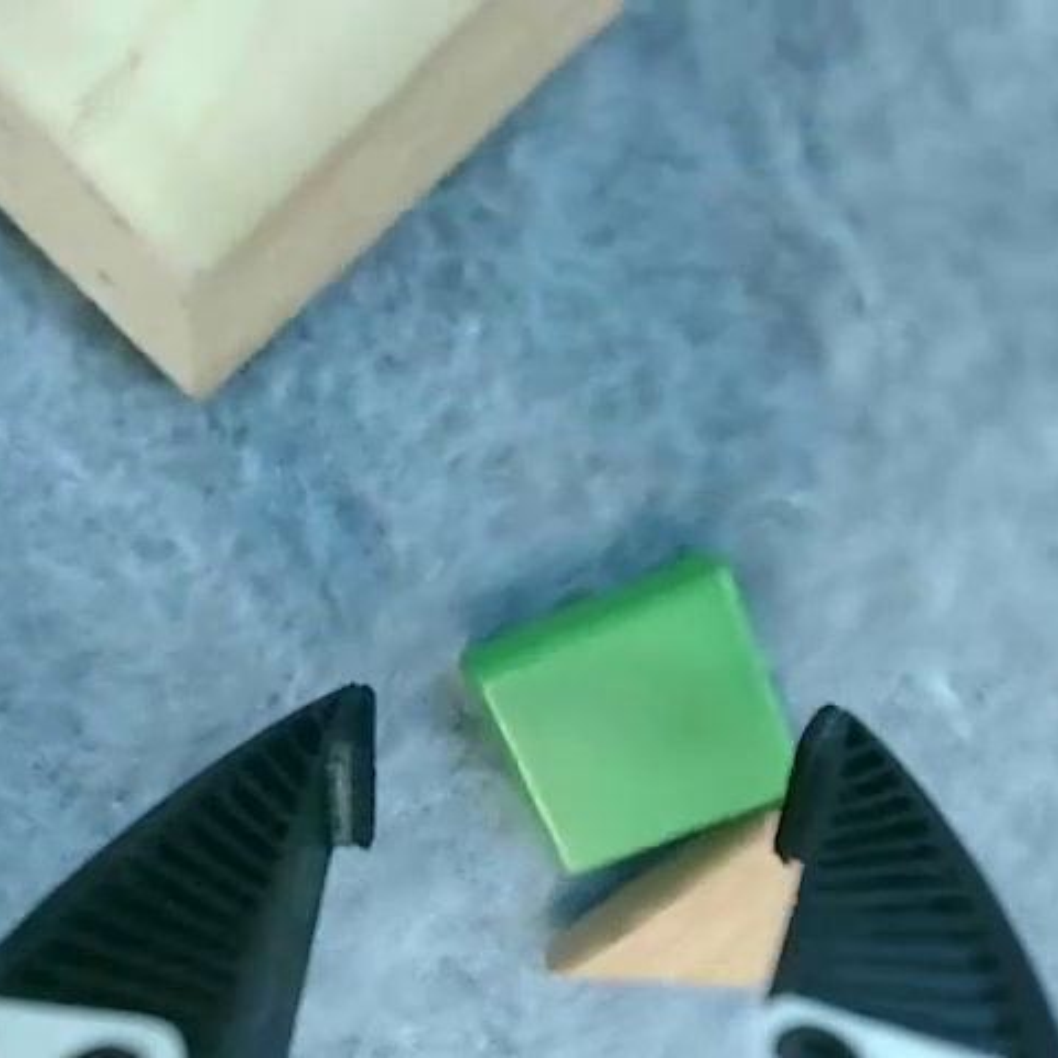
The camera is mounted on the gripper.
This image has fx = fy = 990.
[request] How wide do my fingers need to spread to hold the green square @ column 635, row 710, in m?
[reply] 0.034 m
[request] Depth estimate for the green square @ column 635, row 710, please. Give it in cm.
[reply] 12.5 cm or so.
